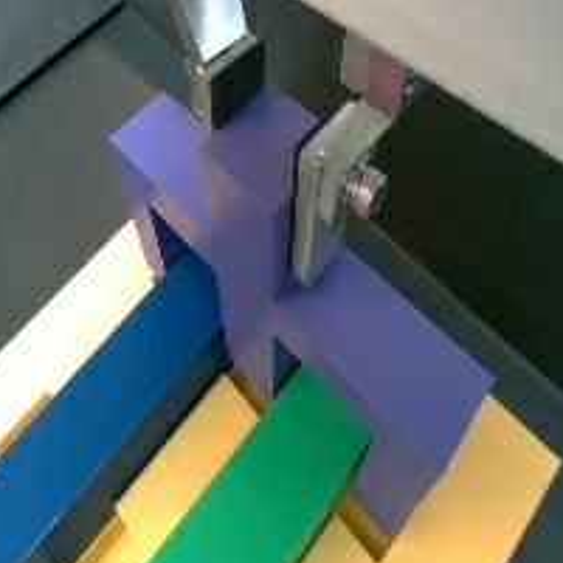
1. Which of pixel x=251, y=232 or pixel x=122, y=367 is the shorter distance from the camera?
Pixel x=251, y=232.
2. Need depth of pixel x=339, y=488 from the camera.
Around 16.9 centimeters.
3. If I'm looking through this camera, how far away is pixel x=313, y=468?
Around 17.1 centimeters.
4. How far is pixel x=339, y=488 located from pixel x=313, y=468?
Around 1.1 centimeters.
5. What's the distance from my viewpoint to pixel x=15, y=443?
Around 17.9 centimeters.
